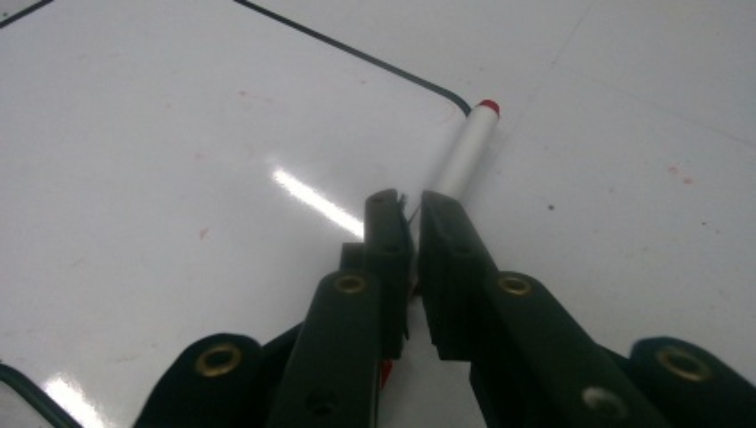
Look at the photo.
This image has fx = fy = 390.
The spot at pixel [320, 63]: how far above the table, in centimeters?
~0.0 centimetres.
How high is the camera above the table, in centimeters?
~11.4 centimetres.
